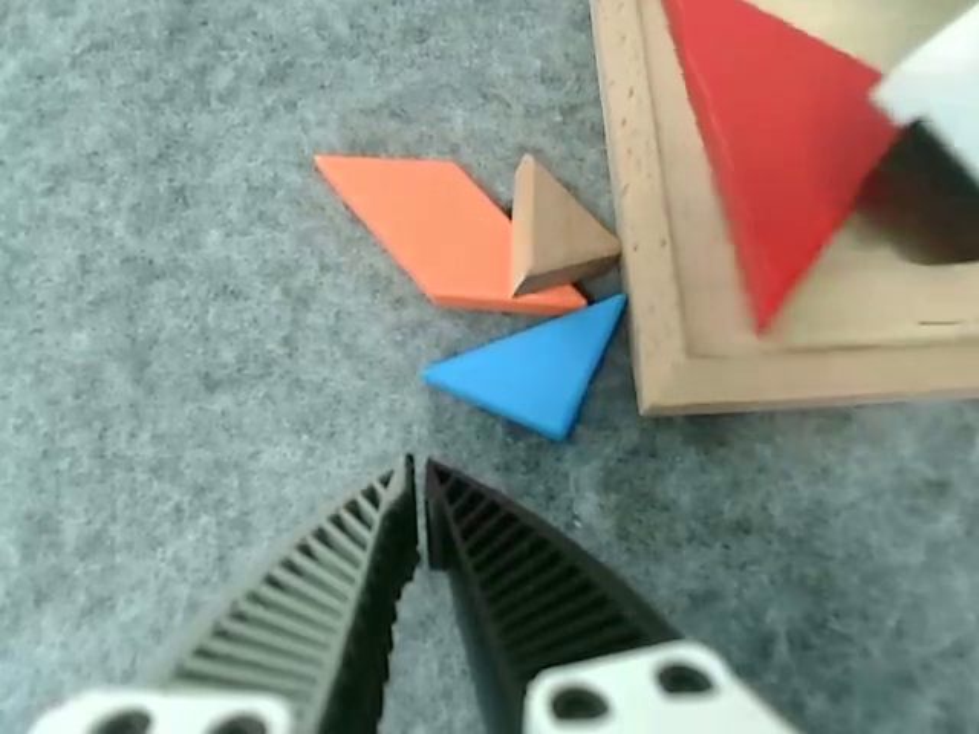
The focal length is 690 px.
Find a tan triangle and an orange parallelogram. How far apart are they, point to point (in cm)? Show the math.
Tan triangle: pixel (551, 236), depth ≈ 15.0 cm
Orange parallelogram: pixel (421, 222), depth ≈ 15.9 cm
Difference in the image plane ≈ 3.0 cm
Depth difference = 15.9 - 15.0 = 0.9 cm
Total distance = sqrt(difference in the image plane^2 + depth difference^2) = sqrt(3.0^2 + 0.9^2) = 3.1 cm
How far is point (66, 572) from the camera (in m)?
0.15
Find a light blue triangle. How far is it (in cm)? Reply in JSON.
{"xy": [536, 369], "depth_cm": 14.9}
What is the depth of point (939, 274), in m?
0.15
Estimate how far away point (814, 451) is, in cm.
14.7
